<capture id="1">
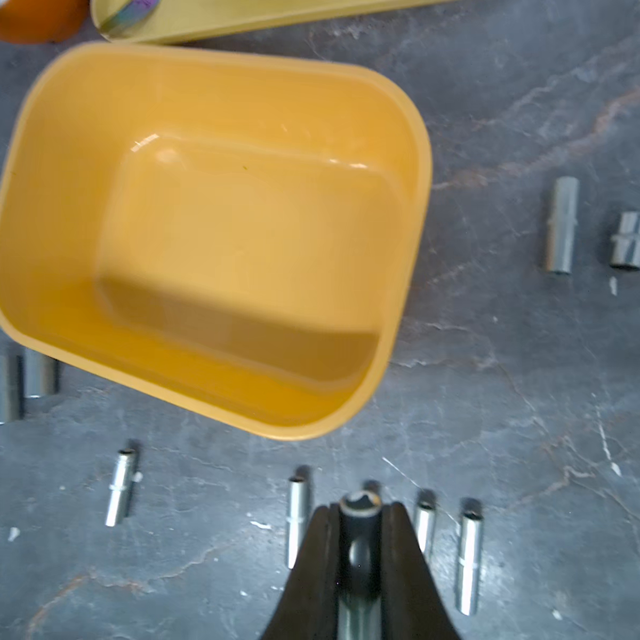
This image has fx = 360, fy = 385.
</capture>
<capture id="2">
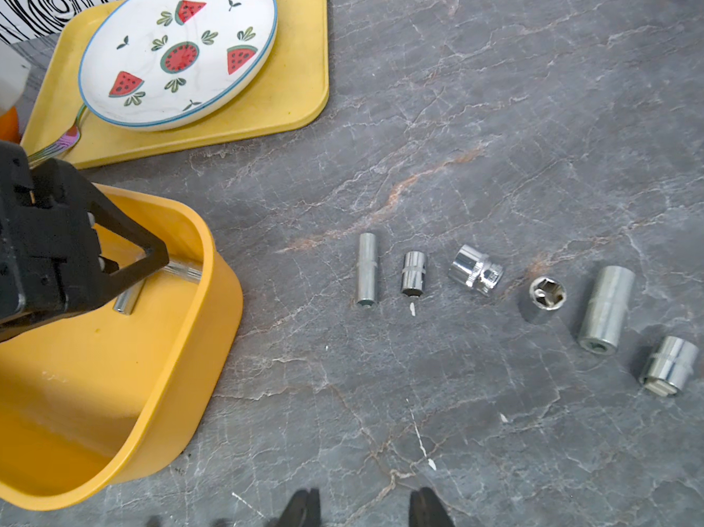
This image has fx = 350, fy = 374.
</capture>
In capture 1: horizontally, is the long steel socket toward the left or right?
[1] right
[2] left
[2]
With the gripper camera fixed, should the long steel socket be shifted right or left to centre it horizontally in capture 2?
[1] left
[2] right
[1]
